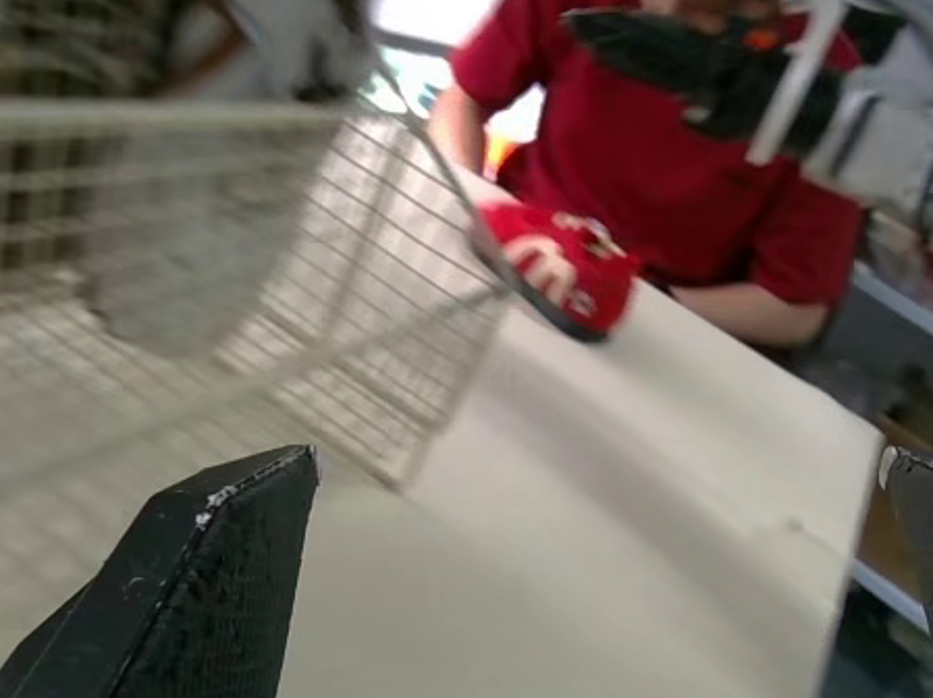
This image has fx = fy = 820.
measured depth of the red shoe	57.8 centimetres
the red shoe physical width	7.7 centimetres
